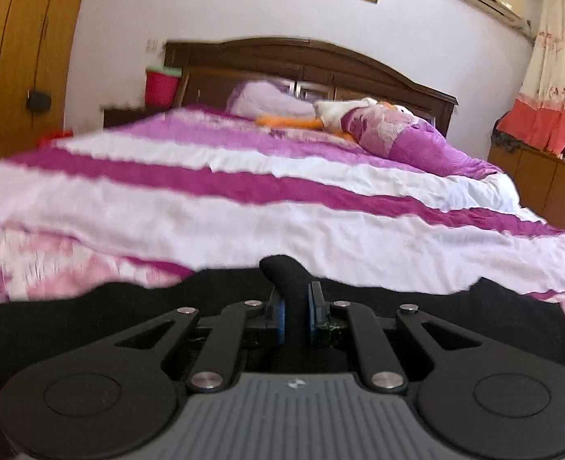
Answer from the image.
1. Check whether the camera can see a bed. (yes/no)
yes
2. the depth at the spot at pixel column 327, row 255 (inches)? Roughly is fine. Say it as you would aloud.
thirteen inches
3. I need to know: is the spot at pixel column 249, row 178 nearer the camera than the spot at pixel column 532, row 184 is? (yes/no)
yes
